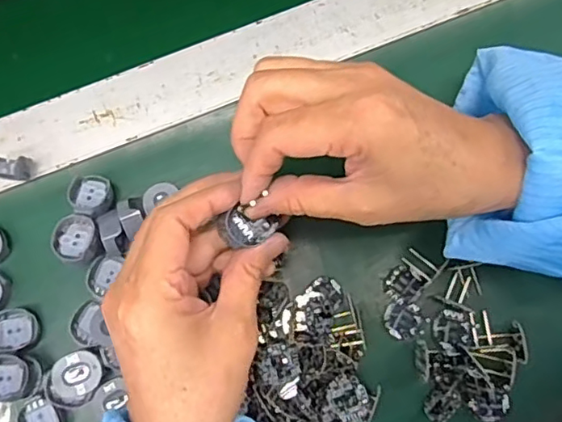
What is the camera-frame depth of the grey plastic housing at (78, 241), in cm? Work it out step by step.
Opposite edges: (75, 213), (75, 263)
True size across the view ~ 3.1 cm
Apparent size = 263 - 213 = 50 px
Focal length ~ 570 px
Distance = focal length * true size / apparent size = 570 * 3.1 / 50 = 35.3 cm
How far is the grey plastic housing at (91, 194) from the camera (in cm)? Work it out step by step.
Opposite edges: (68, 196), (115, 196)
True size across the view ~ 3.1 cm
Apparent size = 115 - 68 = 47 px
Distance = focal length * true size / apparent size = 570 * 3.1 / 47 = 37.6 cm
